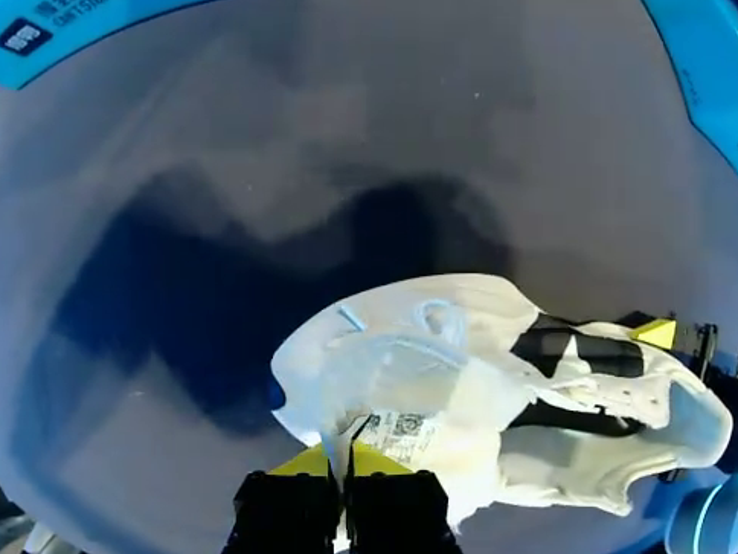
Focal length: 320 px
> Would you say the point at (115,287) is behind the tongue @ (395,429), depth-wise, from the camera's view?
Yes
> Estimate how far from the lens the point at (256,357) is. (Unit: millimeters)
186mm
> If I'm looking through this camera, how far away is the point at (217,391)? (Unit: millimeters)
186mm
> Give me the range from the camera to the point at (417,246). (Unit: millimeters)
186mm
